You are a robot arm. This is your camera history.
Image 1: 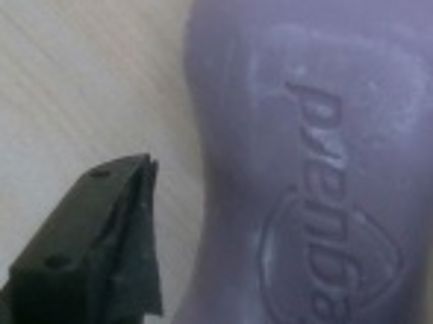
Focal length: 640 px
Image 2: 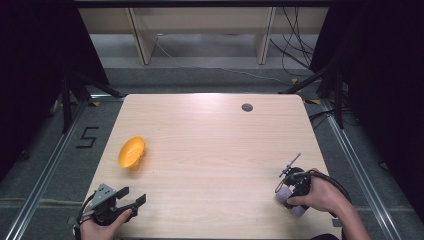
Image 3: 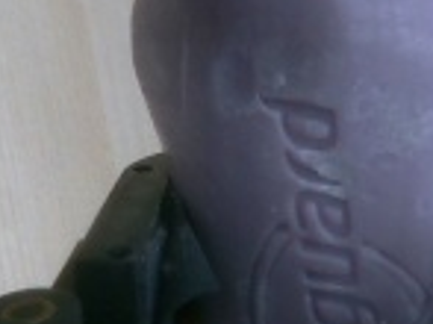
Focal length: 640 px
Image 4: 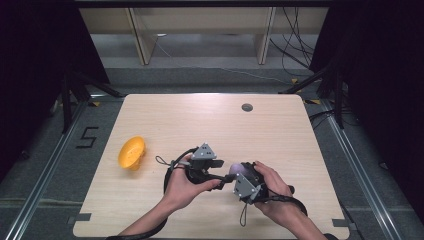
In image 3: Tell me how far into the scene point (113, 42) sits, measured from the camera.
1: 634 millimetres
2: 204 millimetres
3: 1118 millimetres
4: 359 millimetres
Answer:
2: 204 millimetres
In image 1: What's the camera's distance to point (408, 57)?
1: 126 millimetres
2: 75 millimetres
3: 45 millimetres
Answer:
2: 75 millimetres
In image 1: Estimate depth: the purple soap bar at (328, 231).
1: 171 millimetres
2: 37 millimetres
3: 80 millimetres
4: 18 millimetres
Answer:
3: 80 millimetres
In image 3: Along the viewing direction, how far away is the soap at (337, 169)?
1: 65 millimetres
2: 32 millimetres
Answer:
1: 65 millimetres
